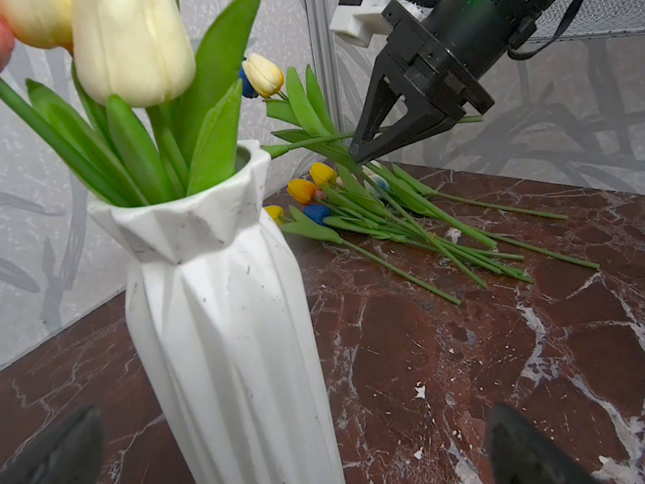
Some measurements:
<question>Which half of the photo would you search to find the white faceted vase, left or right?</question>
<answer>left</answer>
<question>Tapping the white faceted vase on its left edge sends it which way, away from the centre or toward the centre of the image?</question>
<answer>toward the centre</answer>
